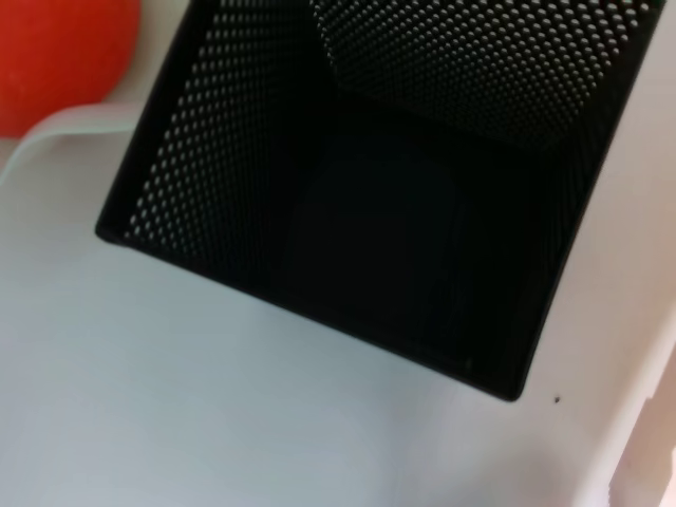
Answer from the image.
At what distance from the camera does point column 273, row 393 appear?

Estimated at 21 centimetres.

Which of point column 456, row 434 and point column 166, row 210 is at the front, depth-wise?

Should be point column 166, row 210.

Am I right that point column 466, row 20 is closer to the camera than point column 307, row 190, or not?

Yes.

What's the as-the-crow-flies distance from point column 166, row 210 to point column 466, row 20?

They're about 8 centimetres apart.

